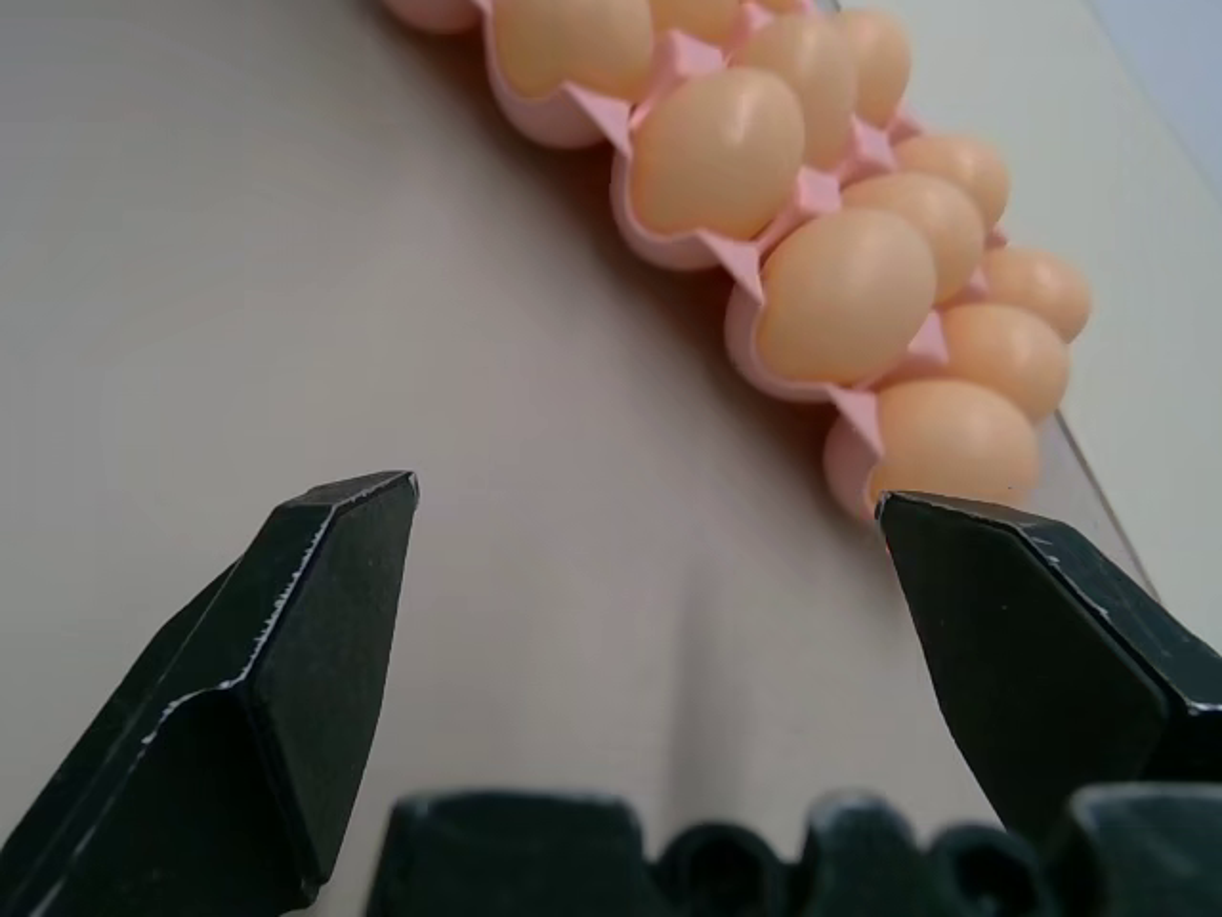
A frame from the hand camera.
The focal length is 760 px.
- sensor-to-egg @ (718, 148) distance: 17 cm
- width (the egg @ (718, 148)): 4 cm
